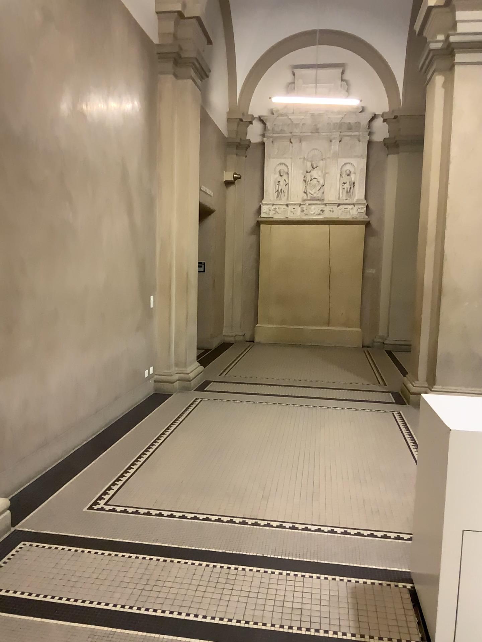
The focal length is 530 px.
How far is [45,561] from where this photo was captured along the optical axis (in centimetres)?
287

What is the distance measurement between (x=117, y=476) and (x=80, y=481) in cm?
27

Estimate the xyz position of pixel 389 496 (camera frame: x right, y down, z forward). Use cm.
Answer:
(105, 129, 377)

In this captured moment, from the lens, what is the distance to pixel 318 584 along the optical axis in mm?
2713

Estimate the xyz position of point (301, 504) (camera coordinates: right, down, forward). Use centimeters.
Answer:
(42, 129, 363)

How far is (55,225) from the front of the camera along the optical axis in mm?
4129

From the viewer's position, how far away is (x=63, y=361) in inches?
171

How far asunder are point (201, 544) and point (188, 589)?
0.44 meters

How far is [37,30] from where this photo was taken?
3.81 m

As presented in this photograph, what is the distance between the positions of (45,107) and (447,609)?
3980 mm

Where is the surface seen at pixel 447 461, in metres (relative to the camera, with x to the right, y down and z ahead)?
(0.83, 0.59, 2.15)

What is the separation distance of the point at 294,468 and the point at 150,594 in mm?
1852

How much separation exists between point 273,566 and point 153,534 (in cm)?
78

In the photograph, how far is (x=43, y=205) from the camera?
3.93m

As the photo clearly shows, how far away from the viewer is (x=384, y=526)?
10.9 feet

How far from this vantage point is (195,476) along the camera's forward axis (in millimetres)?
4059

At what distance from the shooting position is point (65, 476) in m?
3.96

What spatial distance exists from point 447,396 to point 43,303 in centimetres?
290
